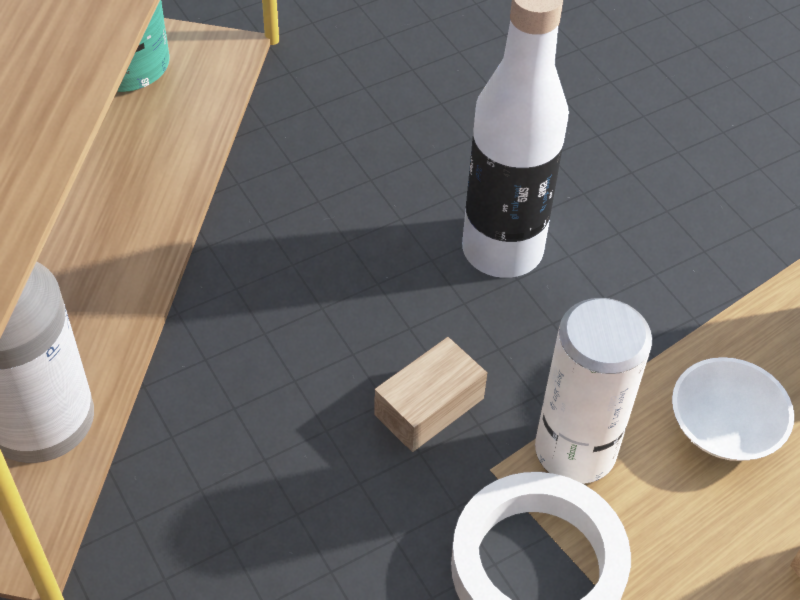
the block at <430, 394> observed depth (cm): 83.4
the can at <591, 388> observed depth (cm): 74.2
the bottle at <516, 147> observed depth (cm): 82.8
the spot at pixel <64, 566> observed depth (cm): 78.2
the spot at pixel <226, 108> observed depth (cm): 102.1
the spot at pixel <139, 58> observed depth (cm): 100.1
